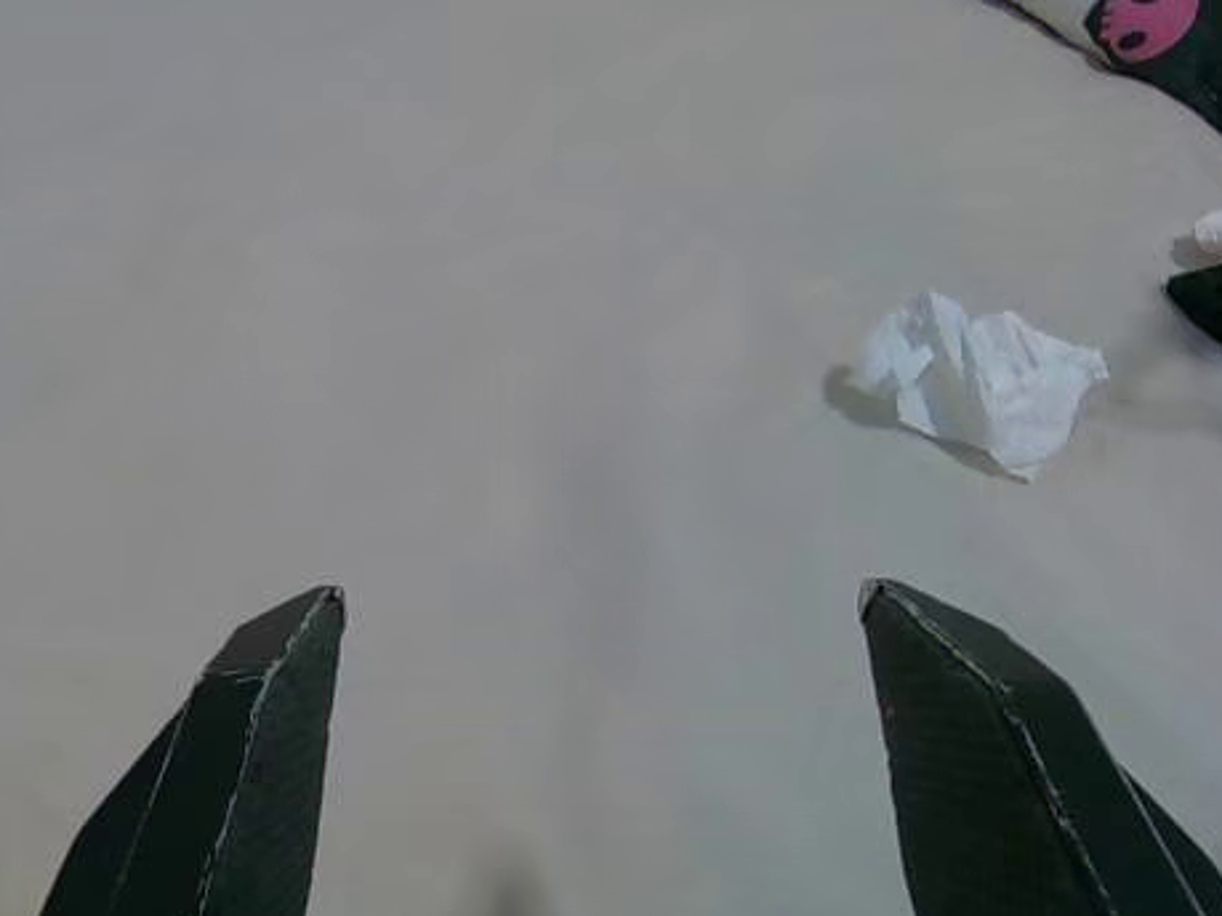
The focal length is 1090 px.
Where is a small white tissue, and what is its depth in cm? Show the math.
Location: (991, 384)
Endpoints: (877, 330), (1070, 420)
Size in pixels = √((1070 - 877)² + (420 - 330)²) = 213 px
True size ≈ 5.2 cm
Depth = focal length · true size / size in pixels = 1090 · 5.2 / 213 = 26.6 cm
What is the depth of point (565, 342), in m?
0.29
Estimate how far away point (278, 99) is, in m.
0.39
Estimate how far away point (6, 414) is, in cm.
25.3
